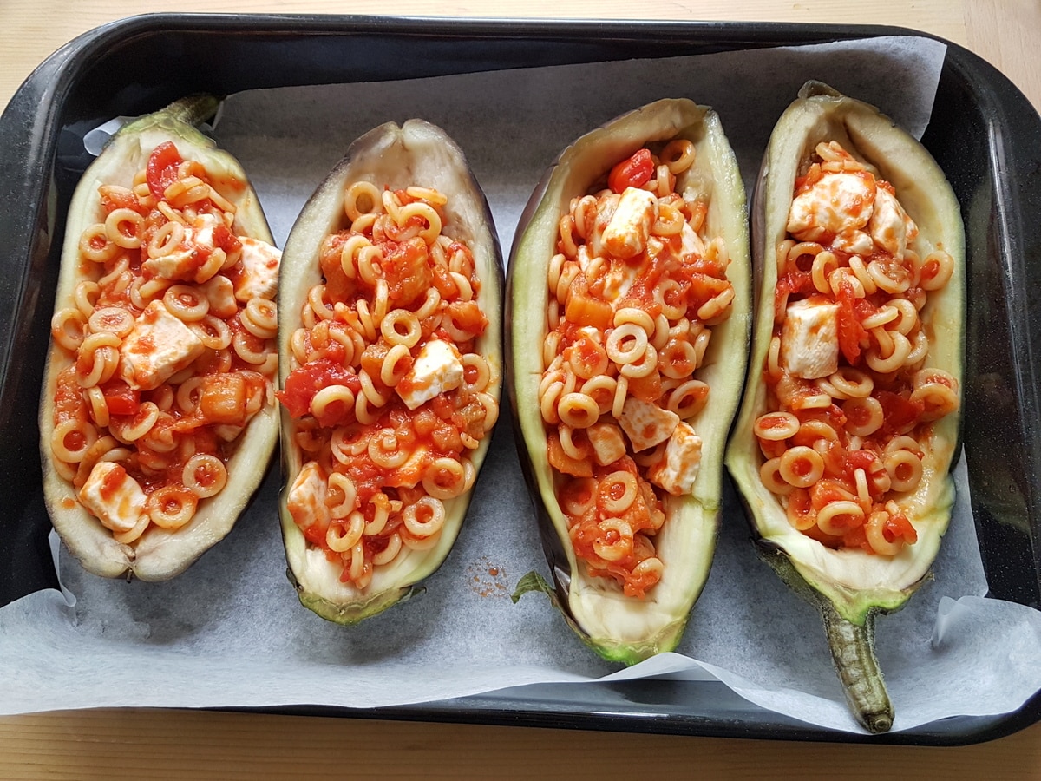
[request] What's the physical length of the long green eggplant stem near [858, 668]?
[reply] Maybe 0.049 m.
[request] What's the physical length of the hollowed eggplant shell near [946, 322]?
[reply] Maybe 0.232 m.
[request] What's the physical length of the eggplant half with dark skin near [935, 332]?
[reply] Maybe 0.237 m.
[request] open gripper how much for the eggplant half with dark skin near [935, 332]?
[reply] I'd put it at 0.080 m.
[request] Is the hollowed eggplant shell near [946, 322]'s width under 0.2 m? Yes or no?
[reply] yes
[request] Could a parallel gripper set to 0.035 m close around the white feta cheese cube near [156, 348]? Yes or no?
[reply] yes
